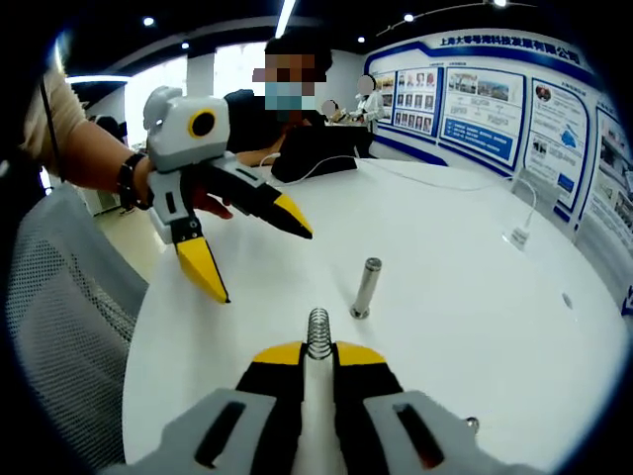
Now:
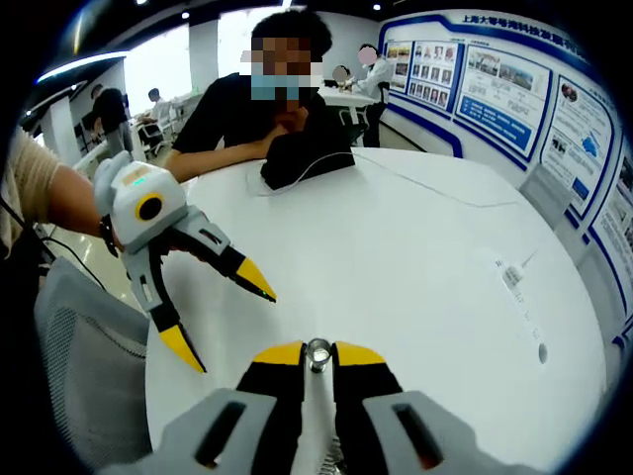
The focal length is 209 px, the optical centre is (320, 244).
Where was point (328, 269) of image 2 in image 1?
[350, 231]
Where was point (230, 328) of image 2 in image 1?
[250, 281]
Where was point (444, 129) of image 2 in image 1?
[430, 153]
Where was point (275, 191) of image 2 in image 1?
[286, 183]
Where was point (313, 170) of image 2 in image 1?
[319, 169]
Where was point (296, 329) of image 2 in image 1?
[327, 277]
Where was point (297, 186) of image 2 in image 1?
[305, 181]
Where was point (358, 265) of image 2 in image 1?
[378, 228]
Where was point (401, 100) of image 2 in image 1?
[387, 131]
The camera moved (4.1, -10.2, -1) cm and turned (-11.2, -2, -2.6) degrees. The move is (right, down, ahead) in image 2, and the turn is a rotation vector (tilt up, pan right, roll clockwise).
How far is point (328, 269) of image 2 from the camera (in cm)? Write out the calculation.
Match in image 1: (350, 231)
Lens distortion: small
With the camera's turn undone = (350, 231) rotated by (11.2, 2, 2.6) degrees = (360, 190)
Parallax in y = 190 − 269 = -79 px
Pixels from centre = 190 − 244 = -54 px
Depth = (focal length × move down − pixels from centre × move ahead) ÷ parallax = (209 × (-10.2) − (-54) × (-1)) ÷ (-79) = (-2131.8 − 54) ÷ (-79) = -2185.8 ÷ (-79) = 27.7 cm
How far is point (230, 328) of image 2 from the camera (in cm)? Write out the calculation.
Match in image 1: (250, 281)
Lens distortion: too large to triangulate
Depth ≈ 21.2 cm
